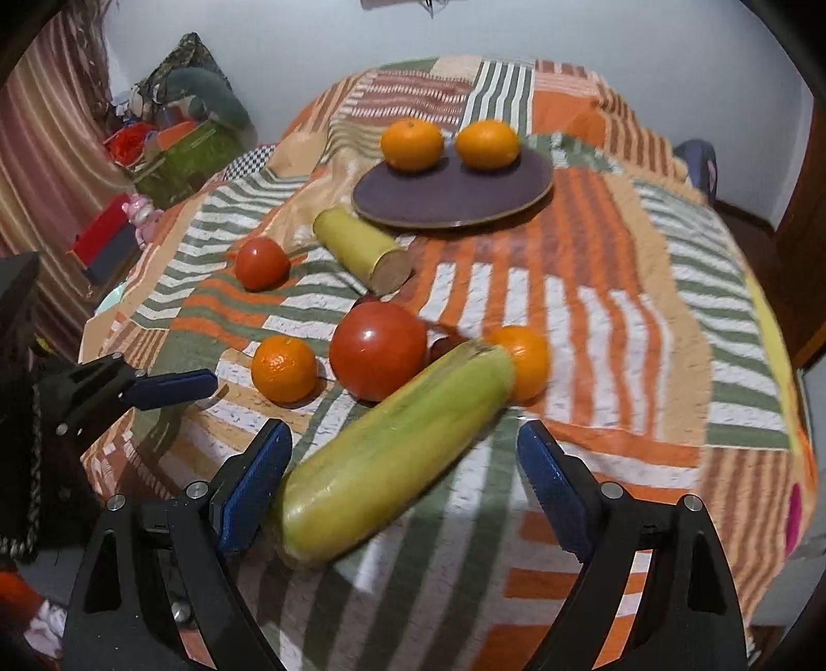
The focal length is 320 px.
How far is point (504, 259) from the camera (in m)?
0.203
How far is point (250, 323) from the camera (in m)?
0.215
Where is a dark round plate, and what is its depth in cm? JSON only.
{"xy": [445, 196], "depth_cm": 26.6}
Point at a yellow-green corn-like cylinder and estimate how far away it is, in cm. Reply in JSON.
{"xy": [380, 464], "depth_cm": 9.9}
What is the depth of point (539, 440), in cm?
9.5
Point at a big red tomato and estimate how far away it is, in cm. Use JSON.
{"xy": [380, 343], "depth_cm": 13.9}
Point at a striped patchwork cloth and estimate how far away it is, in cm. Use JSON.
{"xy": [669, 390], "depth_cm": 12.8}
